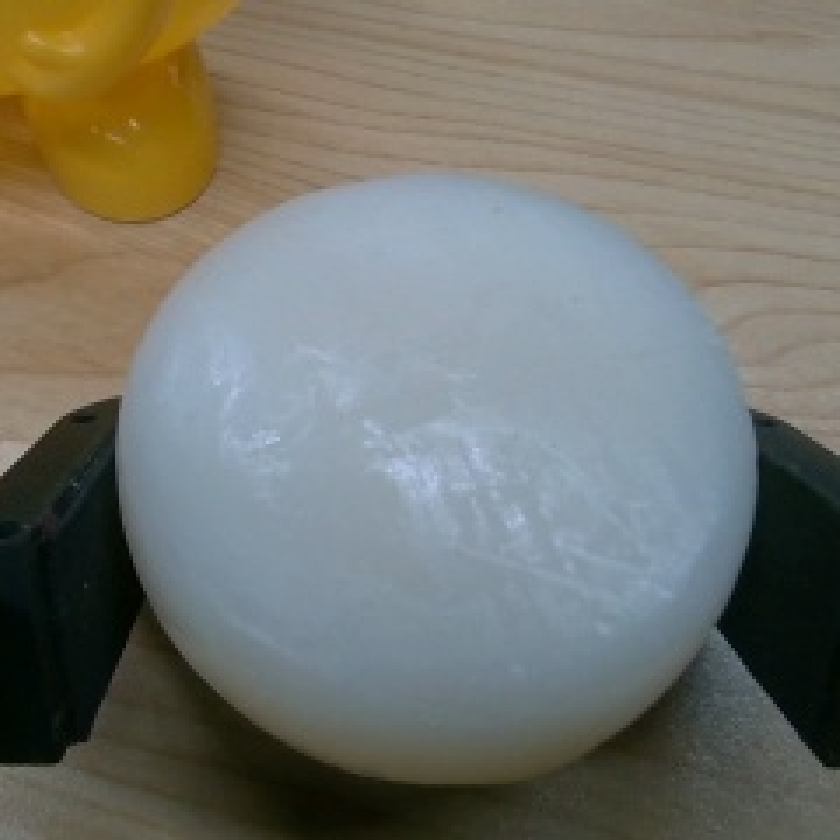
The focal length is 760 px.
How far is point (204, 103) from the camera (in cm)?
12.8
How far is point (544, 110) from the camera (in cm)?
14.4
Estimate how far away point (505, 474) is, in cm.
6.4
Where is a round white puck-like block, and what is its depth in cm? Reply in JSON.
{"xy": [439, 446], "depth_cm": 6.5}
